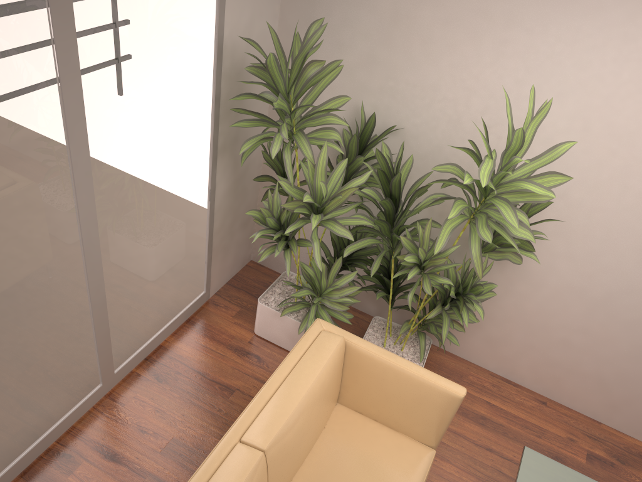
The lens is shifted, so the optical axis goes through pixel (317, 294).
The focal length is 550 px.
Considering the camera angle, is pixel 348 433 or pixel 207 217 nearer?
pixel 348 433

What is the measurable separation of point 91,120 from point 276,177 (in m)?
1.78

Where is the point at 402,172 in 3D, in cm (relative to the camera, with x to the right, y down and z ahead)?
(48, -68, 308)

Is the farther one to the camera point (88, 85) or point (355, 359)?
point (355, 359)

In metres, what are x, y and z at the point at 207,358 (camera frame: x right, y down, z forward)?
(-0.73, 0.42, 3.67)

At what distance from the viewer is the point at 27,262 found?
90.5 inches

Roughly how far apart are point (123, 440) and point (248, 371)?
34.9 inches

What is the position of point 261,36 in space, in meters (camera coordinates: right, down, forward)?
(-0.32, -1.50, 3.21)

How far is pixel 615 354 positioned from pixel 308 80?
8.29 ft

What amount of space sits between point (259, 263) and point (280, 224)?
1.34m

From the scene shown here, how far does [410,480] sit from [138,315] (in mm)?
1794

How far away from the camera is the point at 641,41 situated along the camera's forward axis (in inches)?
101

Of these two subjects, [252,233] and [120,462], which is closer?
[120,462]

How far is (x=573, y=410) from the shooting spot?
387 cm

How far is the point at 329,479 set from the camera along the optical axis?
2.69 m

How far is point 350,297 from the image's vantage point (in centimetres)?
335

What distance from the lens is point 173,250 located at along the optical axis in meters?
3.33

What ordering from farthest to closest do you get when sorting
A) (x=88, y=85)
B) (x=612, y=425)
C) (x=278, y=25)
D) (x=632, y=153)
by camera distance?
(x=612, y=425) → (x=278, y=25) → (x=632, y=153) → (x=88, y=85)

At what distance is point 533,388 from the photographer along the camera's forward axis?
393 centimetres

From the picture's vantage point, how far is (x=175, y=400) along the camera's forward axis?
11.1 ft

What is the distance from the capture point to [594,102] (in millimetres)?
2796

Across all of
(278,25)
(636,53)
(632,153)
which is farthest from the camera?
(278,25)

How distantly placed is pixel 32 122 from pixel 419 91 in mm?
2054
